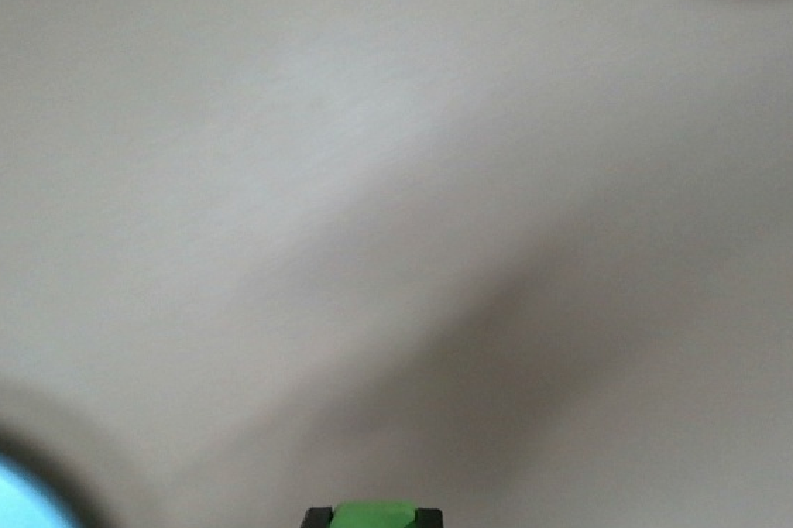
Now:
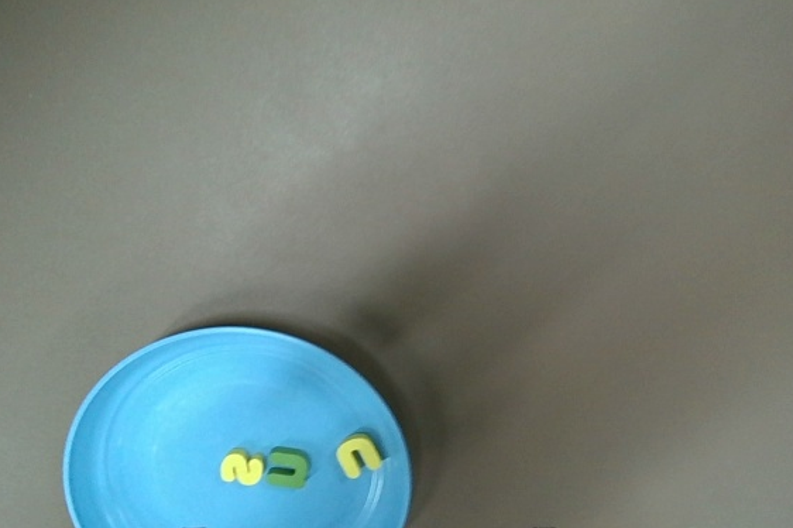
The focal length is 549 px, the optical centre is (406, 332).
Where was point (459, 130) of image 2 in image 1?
[168, 226]
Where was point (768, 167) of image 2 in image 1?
[552, 300]
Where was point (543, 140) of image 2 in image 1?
[271, 246]
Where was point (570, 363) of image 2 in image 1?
[312, 497]
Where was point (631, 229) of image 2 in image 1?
[381, 355]
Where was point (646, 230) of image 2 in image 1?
[401, 359]
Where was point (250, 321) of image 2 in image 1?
out of view
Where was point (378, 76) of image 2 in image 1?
[71, 157]
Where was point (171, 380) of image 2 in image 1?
out of view
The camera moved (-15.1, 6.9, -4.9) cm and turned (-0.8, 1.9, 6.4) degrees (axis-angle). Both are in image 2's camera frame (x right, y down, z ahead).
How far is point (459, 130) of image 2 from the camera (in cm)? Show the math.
In image 1: (168, 226)
Lens distortion: small
Without the rotation = (168, 226) rotated by (0.8, -1.9, -6.4) degrees = (134, 245)
Shift in x = 134 - 459 = -325 px
Pixels from centre = 134 - 406 = -272 px
Depth = (focal length * move right - pixels from centre * move ahead) / shift = (549 * (-15.1) - (-272) * (-4.9)) / (-325) = (-8289.9 - 1332.8) / (-325) = -9622.7 / (-325) = 29.6 cm
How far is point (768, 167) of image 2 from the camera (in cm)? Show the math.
In image 1: (552, 300)
Lens distortion: small
Without the rotation = (552, 300) rotated by (0.8, -1.9, -6.4) degrees = (528, 278)
Shift in x = 528 - 768 = -240 px
Pixels from centre = 528 - 406 = 122 px
Depth = (focal length * move right - pixels from centre * move ahead) / shift = (549 * (-15.1) - 122 * (-4.9)) / (-240) = (-8289.9 - (-597.8)) / (-240) = -7692.1 / (-240) = 32.1 cm
